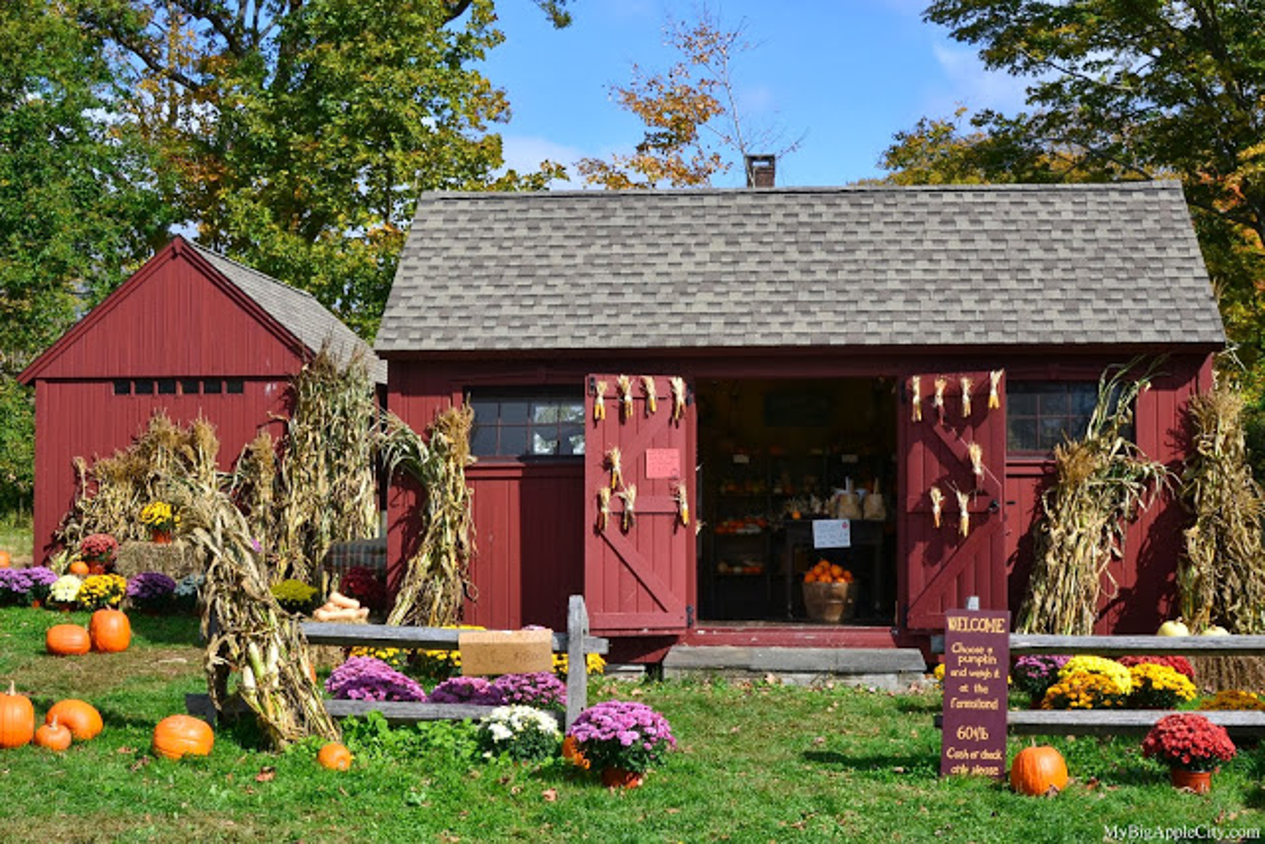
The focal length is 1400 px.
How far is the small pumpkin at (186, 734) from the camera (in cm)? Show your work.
Endpoints: (151, 737), (214, 737)
True span ≈ 38.9 cm
Span in pixels = 214 - 151 = 63 px
Depth = focal length · true span / span in pixels = 1400 · 38.9 / 63 = 864.4 cm
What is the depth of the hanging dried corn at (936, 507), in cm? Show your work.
Endpoints: (934, 485), (941, 526)
True span ≈ 36.7 cm
Span in pixels = √((941 - 934)² + (526 - 485)²) = 42 px
Depth = focal length · true span / span in pixels = 1400 · 36.7 / 42 = 1223.3 cm
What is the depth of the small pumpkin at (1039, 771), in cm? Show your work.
Endpoints: (1009, 771), (1068, 771)
True span ≈ 34.2 cm
Span in pixels = 1068 - 1009 = 59 px
Depth = focal length · true span / span in pixels = 1400 · 34.2 / 59 = 811.5 cm
